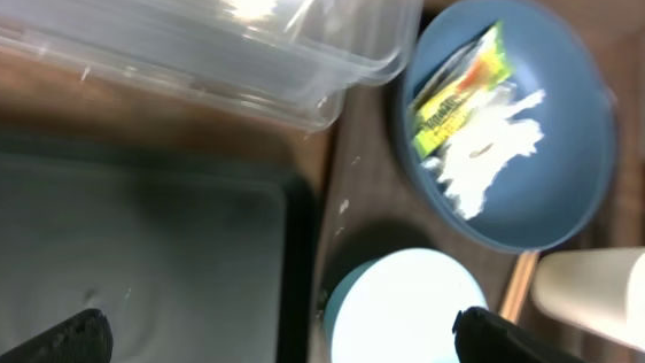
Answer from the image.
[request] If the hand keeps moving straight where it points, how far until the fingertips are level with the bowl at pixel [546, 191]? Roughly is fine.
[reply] 23 centimeters
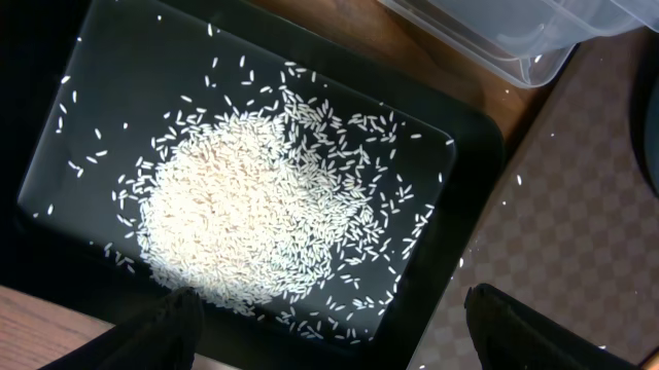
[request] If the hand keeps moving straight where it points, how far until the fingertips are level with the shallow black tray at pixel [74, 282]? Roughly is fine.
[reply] 8 centimeters
